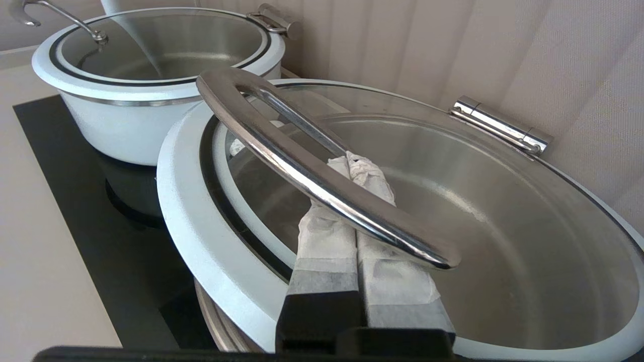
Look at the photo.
**Question:** what is distance between the surface at 338,23 and the surface at 480,32
**Answer:** ~24.2 cm

**Question:** camera to the surface at 177,102 longer than camera to the surface at 385,69?
**Answer:** no

**Question:** Depth reading at the surface at 79,284?
**Answer:** ~32.7 cm

